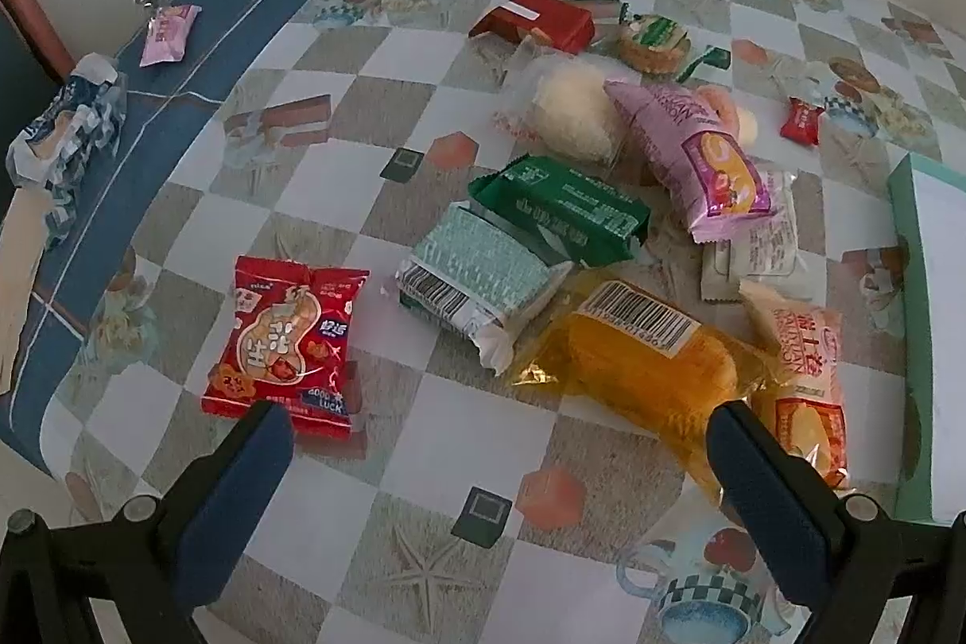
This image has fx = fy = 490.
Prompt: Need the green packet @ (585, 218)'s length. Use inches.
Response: 3.0 in

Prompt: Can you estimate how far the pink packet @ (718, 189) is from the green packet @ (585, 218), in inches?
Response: 2.4 in

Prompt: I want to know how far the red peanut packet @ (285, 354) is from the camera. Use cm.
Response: 19.7 cm

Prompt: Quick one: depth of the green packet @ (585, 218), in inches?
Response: 8.4 in

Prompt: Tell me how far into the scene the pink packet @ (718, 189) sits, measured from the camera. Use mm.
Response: 198 mm

